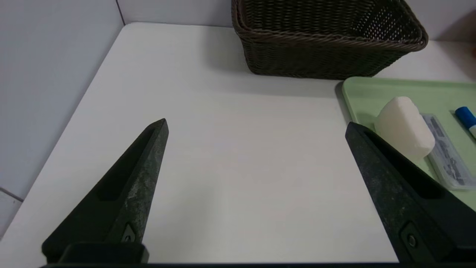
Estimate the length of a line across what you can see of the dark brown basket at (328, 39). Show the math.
Real size ~ 27.6 cm
Edge pixels: (241, 39), (427, 39)
Size in pixels = 427 - 241 = 186 px
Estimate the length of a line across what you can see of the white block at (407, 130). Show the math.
Real size ~ 8.4 cm
Edge pixels: (384, 106), (429, 152)
Size in pixels = sqrt((429 - 384)**2 + (152 - 106)**2) = 64 px
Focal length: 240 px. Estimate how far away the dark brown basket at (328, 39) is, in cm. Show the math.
Depth = focal length * real size / size in pixels = 240 * 27.6 / 186 = 35.6 cm
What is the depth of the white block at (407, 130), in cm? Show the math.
Depth = focal length * real size / size in pixels = 240 * 8.4 / 64 = 31.5 cm
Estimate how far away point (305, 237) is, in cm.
26.7
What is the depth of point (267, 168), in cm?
31.8
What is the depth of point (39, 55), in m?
0.291
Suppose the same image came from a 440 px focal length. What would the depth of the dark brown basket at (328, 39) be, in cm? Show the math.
Depth = focal length * real size / size in pixels = 440 * 27.6 / 186 = 65.3 cm
